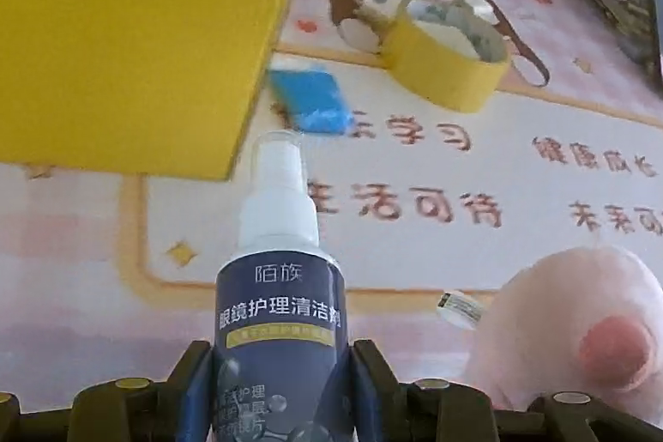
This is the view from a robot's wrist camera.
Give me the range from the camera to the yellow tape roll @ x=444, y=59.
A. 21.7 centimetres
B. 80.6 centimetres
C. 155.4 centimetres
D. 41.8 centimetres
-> D
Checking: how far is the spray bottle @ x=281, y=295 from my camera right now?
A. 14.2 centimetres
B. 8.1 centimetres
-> A
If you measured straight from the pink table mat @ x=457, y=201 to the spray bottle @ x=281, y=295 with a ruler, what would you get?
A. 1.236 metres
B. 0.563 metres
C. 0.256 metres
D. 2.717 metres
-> C
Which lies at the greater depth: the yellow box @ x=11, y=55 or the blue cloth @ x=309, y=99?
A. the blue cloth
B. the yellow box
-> A
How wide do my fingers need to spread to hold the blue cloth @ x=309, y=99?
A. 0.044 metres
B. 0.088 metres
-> A
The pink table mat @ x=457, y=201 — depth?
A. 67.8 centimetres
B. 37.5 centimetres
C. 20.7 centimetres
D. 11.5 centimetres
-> B
